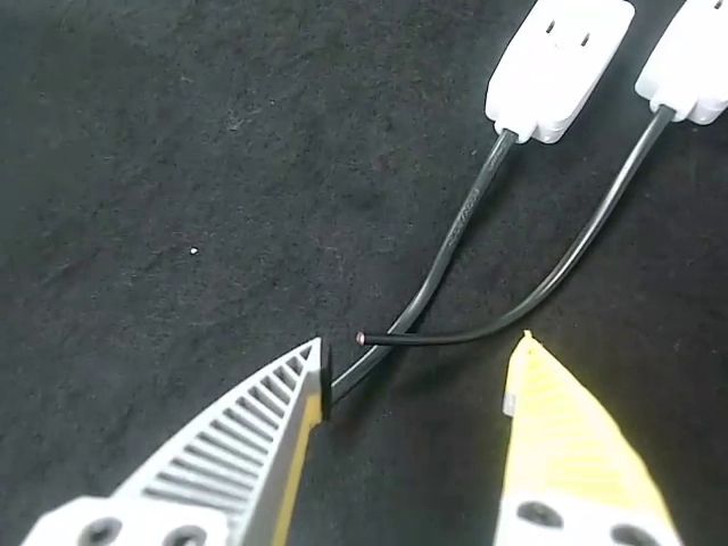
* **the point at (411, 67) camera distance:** 19.0 cm
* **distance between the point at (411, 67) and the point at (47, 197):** 14.4 cm
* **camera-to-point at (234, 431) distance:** 9.4 cm
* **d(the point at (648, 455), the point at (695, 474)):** 1.3 cm
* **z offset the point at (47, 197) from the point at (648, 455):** 5.1 cm
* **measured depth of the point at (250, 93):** 19.6 cm
